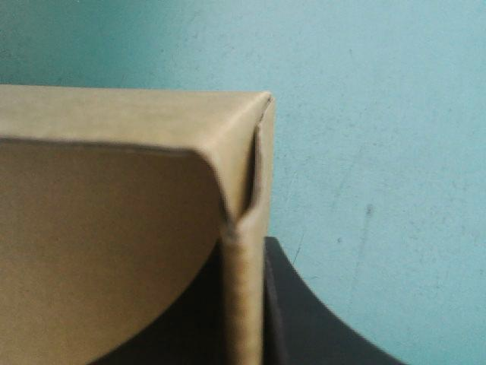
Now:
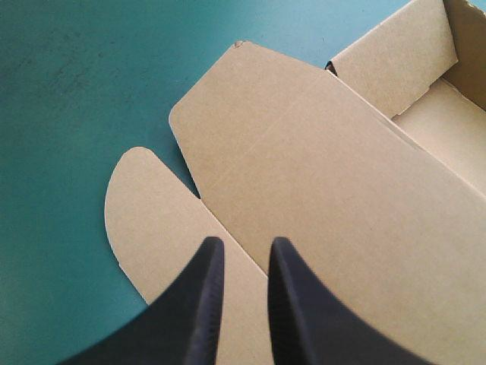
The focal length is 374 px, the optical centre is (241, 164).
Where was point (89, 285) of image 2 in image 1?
out of view
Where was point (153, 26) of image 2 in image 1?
[103, 66]
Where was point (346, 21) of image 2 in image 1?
[400, 17]
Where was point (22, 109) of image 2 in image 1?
out of view
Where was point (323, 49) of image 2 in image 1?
[366, 76]
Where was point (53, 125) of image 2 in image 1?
out of view
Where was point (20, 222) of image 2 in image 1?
out of view
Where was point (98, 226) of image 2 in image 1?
out of view
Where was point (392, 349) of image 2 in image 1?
on the gripper
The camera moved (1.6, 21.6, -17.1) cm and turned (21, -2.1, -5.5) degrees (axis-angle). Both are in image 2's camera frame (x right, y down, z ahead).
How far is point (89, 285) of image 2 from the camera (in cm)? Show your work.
In image 1: out of view, so can't triangulate
Depth ~ 35.2 cm
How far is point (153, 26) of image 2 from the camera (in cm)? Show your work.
In image 1: (103, 66)
Lens distortion: small
Corrected for the turn = (103, 66) rotated by (-21, 2.1, 5.5) degrees = (126, 194)
Disparity in y = 194 - 26 = 168 px
Pixels from centre = 194 - 164 = 30 px
Depth = (focal length * move down - pixels from centre * move ahead) / disparity = (374 * 21.6 - 30 * (-17.1)) / 168 = (8078.4 - (-513)) / 168 = 8591.4 / 168 = 51.1 cm
